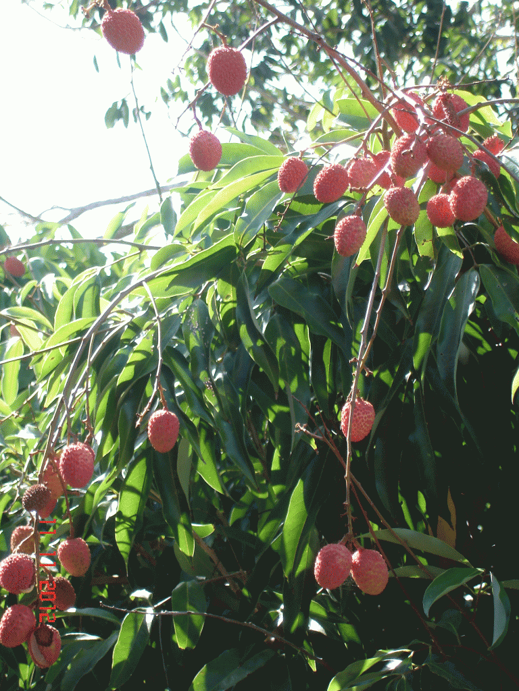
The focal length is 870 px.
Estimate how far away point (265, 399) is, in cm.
79.1
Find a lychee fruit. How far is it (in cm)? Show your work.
Position in the image: (227, 69)
Edges: (222, 46), (232, 95)
Size in pixels = √((232 − 222)² + (95 − 46)²) = 50 px
Real size ≈ 4.4 cm
Depth = focal length × real size / size in pixels = 870 × 4.4 / 50 = 76.6 cm
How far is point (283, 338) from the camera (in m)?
0.766
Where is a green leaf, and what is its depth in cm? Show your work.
Position in the image: (499, 611)
Edges: (492, 573), (499, 643)
Size in pixels = √((499 − 492)² + (643 − 573)²) = 70 px
Real size ≈ 5.0 cm
Depth = focal length × real size / size in pixels = 870 × 5.0 / 70 = 62.1 cm
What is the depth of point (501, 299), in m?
0.671
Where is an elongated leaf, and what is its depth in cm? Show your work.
Position in the image: (447, 584)
Edges: (423, 602), (480, 569)
Size in pixels = √((480 − 423)² + (602 − 569)²) = 66 px
Real size ≈ 5.1 cm
Depth = focal length × real size / size in pixels = 870 × 5.1 / 66 = 67.2 cm
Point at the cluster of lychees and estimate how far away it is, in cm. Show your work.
Position in the image: (352, 565)
Edges: (315, 563), (388, 575)
Size in pixels = √((388 − 315)² + (575 − 563)²) = 74 px
Real size ≈ 5.5 cm
Depth = focal length × real size / size in pixels = 870 × 5.5 / 74 = 64.7 cm
